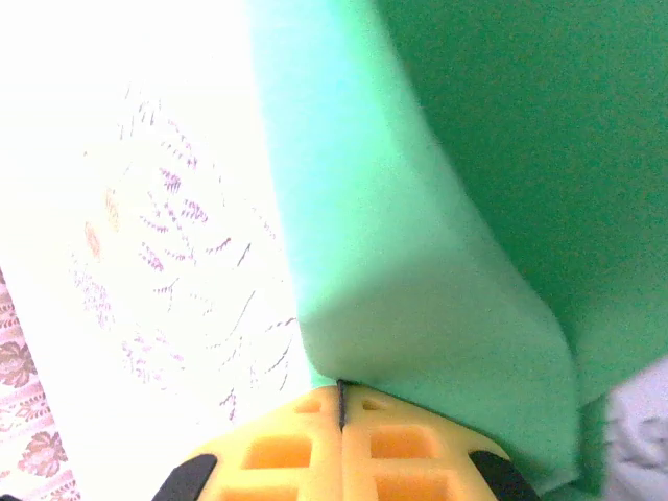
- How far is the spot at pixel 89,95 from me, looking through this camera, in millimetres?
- 167 millimetres
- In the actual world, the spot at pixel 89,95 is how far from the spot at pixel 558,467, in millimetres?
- 198 millimetres
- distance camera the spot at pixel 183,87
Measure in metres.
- 0.114 metres
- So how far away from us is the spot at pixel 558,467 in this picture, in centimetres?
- 6.1 centimetres
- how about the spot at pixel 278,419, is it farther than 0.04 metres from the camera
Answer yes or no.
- yes
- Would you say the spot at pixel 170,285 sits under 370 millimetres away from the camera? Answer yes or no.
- yes
